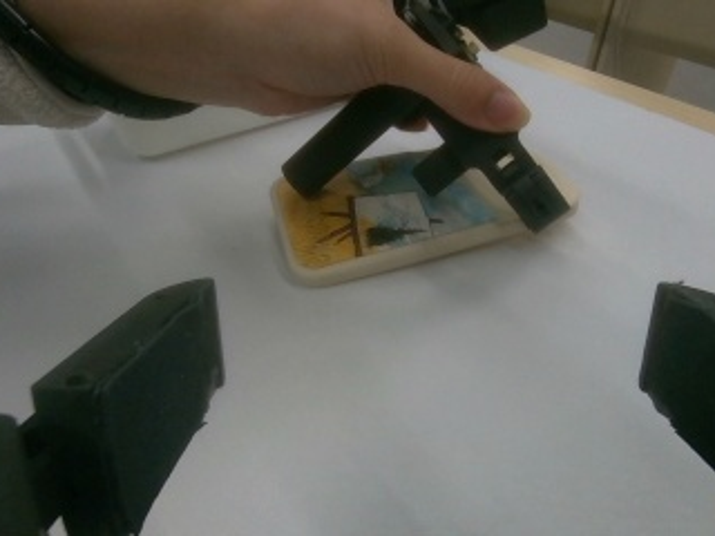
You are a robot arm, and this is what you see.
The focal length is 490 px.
Would the case at (x=360, y=240) be farther from the viewpoint than the surface at (x=45, y=175)? Format: JSON
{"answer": false}
Let me check the distance from the surface at (x=356, y=88) to the case at (x=360, y=240). I need it in millimetres. Format: JSON
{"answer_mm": 81}
Distance from camera: which is greater, the surface at (x=568, y=476) or the surface at (x=356, y=88)? Format: JSON
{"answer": "surface at (x=356, y=88)"}
which one is more distant the surface at (x=278, y=72) or the surface at (x=470, y=485)
Format: JSON
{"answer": "surface at (x=278, y=72)"}
Checking: how far is the surface at (x=418, y=358) from my camera right now? I need it in millimetres. Format: JSON
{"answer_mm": 218}
what is distance of the surface at (x=410, y=224) to the camera
I need it in millimetres. Format: JSON
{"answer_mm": 269}
